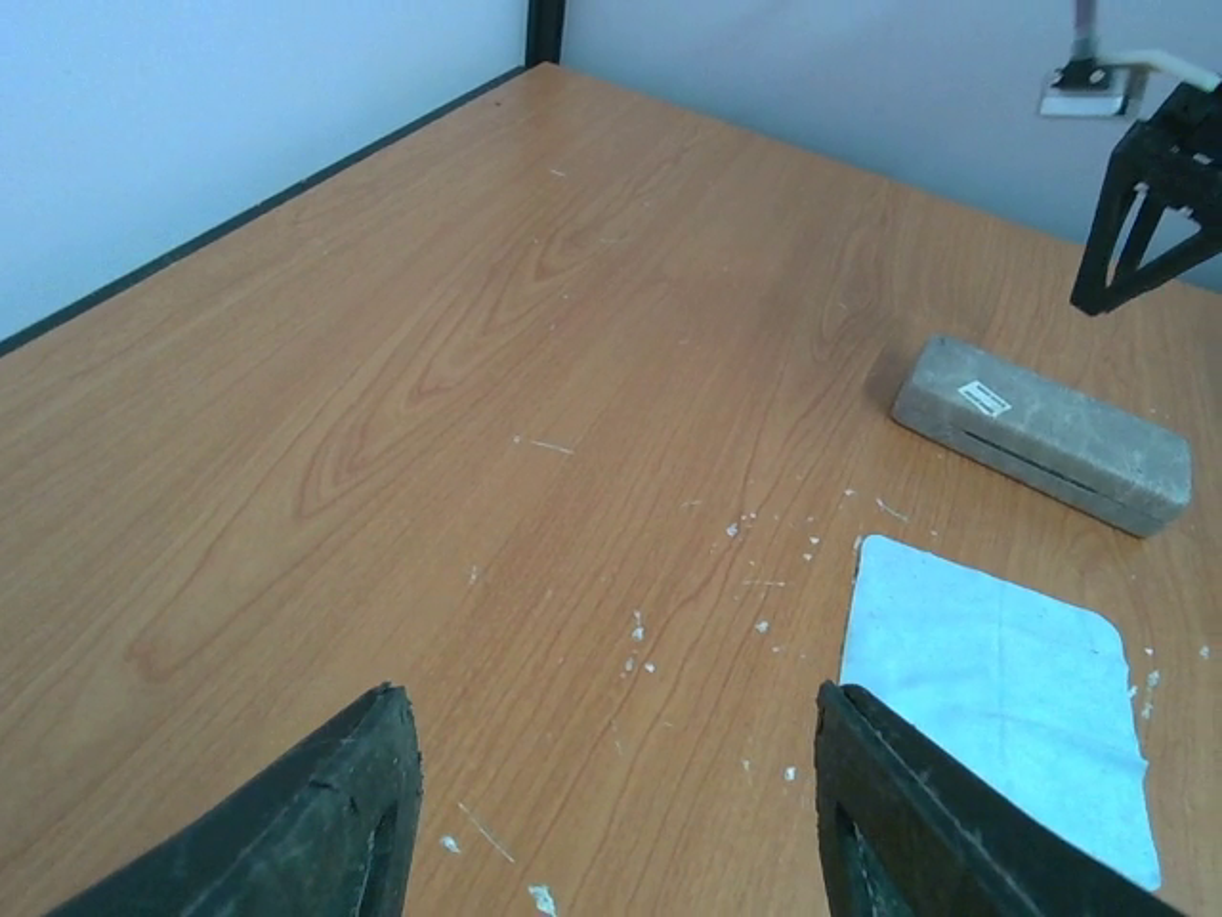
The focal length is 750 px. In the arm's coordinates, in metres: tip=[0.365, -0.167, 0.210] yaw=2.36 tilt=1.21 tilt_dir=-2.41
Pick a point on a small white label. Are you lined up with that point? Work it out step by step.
Small white label: pixel (978, 392)
Where the gripper would land if it went straight down: below the image
Error right in the image: about 0.239 m
Error up in the image: about 0.293 m
Image right, in the arm's axes = (cos(yaw), sin(yaw)) = (cos(2.36), sin(2.36)) = (-0.710, 0.704)
Image up, in the arm's axes = (-sin(yaw), cos(yaw)) = (-0.704, -0.710)
Move = error right * image right + error up * image up = 0.239 * (-0.710, 0.704) + 0.293 * (-0.704, -0.710) = (-0.376, -0.040) m
Goal = tip + move = (0.365, -0.167) + (-0.376, -0.040) = (-0.011, -0.207) m
Length of the move = sqrt((-0.376)^2 + (-0.040)^2) = 0.378 m
Lined up (within 0.02 m)? 0.378 >= 0.02, so no
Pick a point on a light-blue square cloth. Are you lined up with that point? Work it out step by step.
Light-blue square cloth: pixel (1007, 673)
Where the gripper would land if it went straight down: below the image
Error right in the image: about 0.214 m
Error up in the image: about 0.132 m
Image right, in the arm's axes = (cos(yaw), sin(yaw)) = (cos(2.36), sin(2.36)) = (-0.710, 0.704)
Image up, in the arm's axes = (-sin(yaw), cos(yaw)) = (-0.704, -0.710)
Move = error right * image right + error up * image up = 0.214 * (-0.710, 0.704) + 0.132 * (-0.704, -0.710) = (-0.245, 0.057) m
Goal = tip + move = (0.365, -0.167) + (-0.245, 0.057) = (0.120, -0.110) m
Length of the move = sqrt((-0.245)^2 + 0.057^2) = 0.252 m
Lined up (within 0.02 m)? 0.252 >= 0.02, so no
